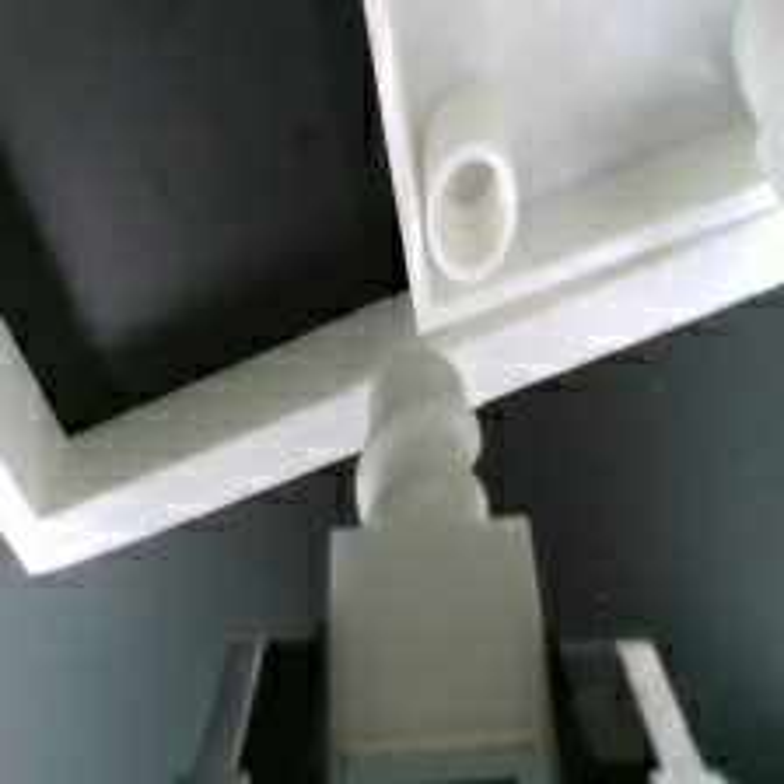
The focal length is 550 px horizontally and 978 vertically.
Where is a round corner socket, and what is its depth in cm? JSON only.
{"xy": [470, 201], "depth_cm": 22.2}
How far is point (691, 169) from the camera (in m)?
0.213
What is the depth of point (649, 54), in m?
0.206
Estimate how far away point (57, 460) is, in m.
0.264
